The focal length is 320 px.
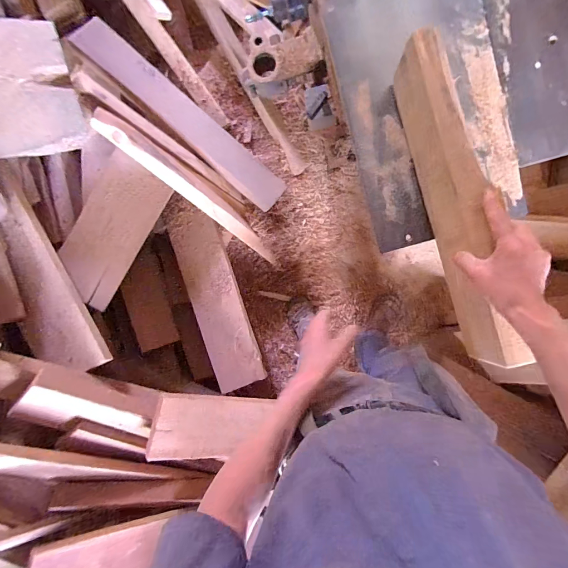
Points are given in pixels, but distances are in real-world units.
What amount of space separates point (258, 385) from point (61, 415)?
67.7 centimetres

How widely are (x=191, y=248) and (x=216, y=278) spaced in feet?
0.48

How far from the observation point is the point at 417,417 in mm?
385

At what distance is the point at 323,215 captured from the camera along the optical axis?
1.22 metres

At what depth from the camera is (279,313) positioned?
1345 mm

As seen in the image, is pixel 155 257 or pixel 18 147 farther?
pixel 155 257

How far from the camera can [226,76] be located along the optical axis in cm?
120.8

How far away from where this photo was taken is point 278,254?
1224mm

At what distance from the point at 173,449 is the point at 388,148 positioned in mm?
930

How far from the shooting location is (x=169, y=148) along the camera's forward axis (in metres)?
1.05

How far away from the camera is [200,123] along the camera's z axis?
109.2 cm

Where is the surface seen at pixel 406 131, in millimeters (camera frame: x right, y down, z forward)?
(213, -263, 564)

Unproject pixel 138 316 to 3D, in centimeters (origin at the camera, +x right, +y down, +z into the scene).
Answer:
(-52.1, 11.9, 117.3)

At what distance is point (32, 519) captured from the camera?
90.4 cm

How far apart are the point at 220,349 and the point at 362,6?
988mm

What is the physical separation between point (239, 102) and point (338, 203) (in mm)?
518

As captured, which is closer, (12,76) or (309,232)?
(12,76)

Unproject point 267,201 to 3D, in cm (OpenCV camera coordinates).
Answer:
(-6.0, -29.5, 117.9)

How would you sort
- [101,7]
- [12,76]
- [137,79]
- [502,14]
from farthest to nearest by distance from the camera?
[101,7] > [137,79] > [12,76] > [502,14]

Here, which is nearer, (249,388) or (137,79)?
(137,79)

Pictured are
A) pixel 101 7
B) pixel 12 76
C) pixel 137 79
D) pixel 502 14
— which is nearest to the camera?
pixel 502 14

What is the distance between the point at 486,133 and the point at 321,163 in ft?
1.99

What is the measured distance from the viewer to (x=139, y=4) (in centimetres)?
109.4
